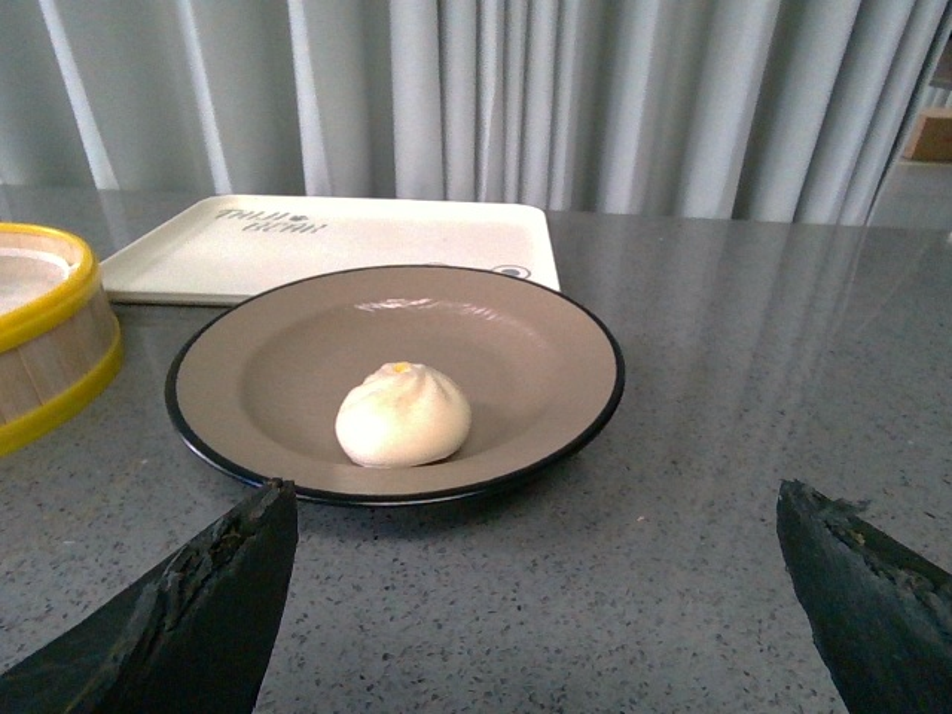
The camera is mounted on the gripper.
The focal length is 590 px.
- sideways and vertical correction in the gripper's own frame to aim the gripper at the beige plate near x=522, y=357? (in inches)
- Right: 0.7 in, then down: 4.0 in
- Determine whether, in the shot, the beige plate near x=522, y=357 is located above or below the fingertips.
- Above
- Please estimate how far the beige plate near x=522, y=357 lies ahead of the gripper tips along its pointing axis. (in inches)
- Roughly 8.9 in
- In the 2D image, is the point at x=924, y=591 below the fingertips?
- Yes
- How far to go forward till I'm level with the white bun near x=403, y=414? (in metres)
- Roughly 0.120 m
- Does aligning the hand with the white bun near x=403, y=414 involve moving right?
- No
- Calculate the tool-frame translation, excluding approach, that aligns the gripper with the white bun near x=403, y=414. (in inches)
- Left: 1.5 in, then down: 2.6 in
